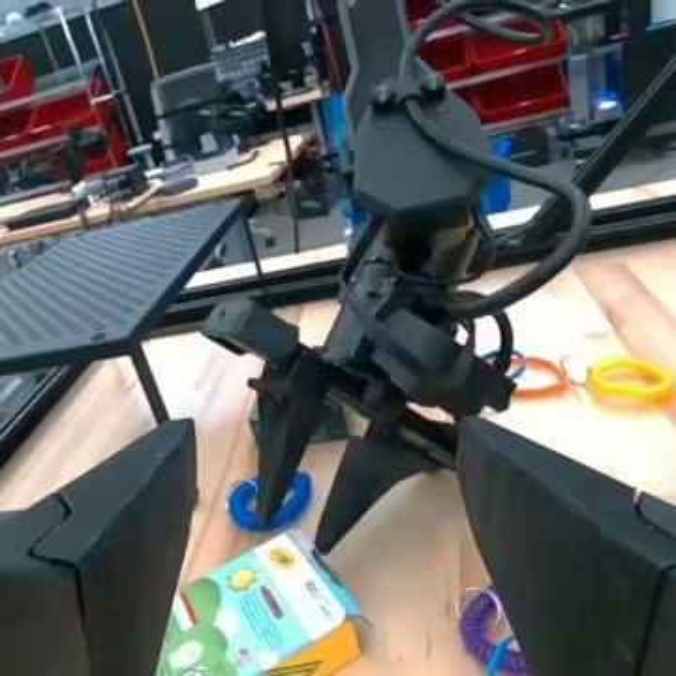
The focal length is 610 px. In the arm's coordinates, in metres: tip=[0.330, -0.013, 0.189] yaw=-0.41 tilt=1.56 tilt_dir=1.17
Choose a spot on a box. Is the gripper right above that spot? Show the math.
Box: at (263, 613)
Going straight down, the gripper lands: below the picture
Offset right in the picture ≈ -0.060 m
Offset up in the picture ≈ 0.132 m
Picture right, in the arm's axes = (cos(yaw), sin(yaw)) = (cos(-0.41), sin(-0.41)) = (0.917, -0.399)
Picture up, in the arm's axes = (-sin(yaw), cos(yaw)) = (0.399, 0.917)
Move = offset right · picture right + offset up · picture up = -0.060 · (0.917, -0.399) + 0.132 · (0.399, 0.917) = (-0.002, 0.145) m
Goal = tip + move = (0.330, -0.013) + (-0.002, 0.145) = (0.328, 0.132) m
Length of the move = √((-0.002)² + 0.145²) = 0.145 m
Lined up (within 0.02 m)? 0.145 ≥ 0.02, so no
